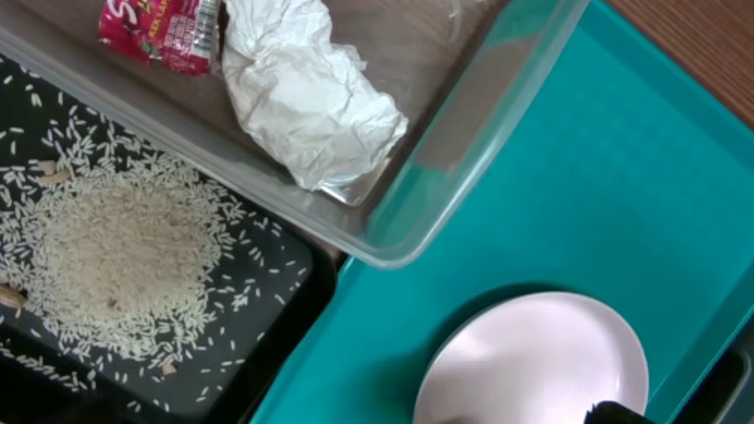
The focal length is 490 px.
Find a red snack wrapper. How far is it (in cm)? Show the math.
Position in the image: (159, 17)
Opposite edges: (99, 26), (216, 26)
Size in the image = 216 - 99 = 117 px
Real size ≈ 5.9 cm
Depth = focal length * real size / size in the image = 490 * 5.9 / 117 = 24.7 cm
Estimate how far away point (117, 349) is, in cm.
31.2
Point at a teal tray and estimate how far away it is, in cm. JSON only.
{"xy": [638, 207], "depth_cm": 35.6}
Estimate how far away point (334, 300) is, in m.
0.330
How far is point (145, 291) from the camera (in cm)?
30.5
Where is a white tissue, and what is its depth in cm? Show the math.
Position in the image: (314, 114)
Opposite edges: (238, 117), (338, 46)
Size in the image = sqrt((338 - 238)^2 + (117 - 46)^2) = 123 px
Real size ≈ 6.5 cm
Depth = focal length * real size / size in the image = 490 * 6.5 / 123 = 25.9 cm
